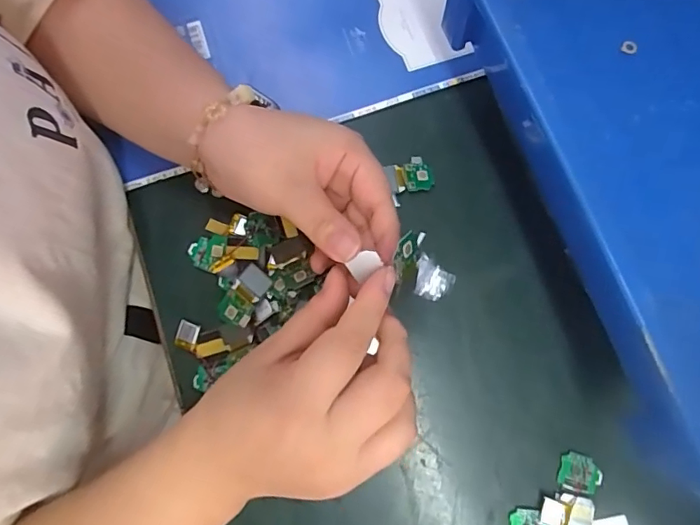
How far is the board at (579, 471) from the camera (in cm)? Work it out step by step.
Edges: (557, 468), (602, 479)
True span: about 2.9 cm
Apparent span = sqrt((602 - 557)^2 + (479 - 468)^2) = 46 px
Focal length: about 500 px
Depth = focal length * true span / apparent span = 500 * 2.9 / 46 = 31.5 cm
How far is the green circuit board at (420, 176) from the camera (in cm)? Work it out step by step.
Edges: (418, 156), (418, 192)
True span: about 2.6 cm
Apparent span = 192 - 156 = 36 px
Depth = focal length * true span / apparent span = 500 * 2.6 / 36 = 36.1 cm
